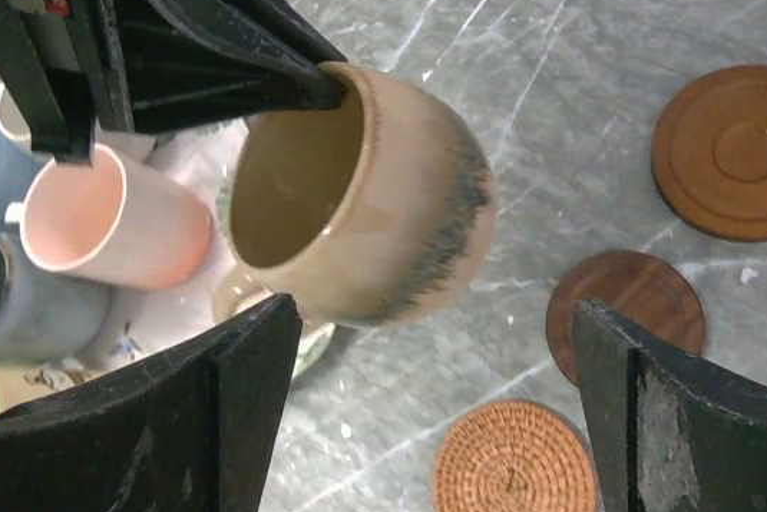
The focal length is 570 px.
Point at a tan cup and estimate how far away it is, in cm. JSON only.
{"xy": [363, 207], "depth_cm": 18.3}
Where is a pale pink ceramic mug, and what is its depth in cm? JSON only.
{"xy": [126, 214], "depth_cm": 35.7}
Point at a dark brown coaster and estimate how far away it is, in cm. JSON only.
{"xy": [754, 142], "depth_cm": 33.3}
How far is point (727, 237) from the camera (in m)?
0.33
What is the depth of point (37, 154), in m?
0.17
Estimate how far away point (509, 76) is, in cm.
40.3
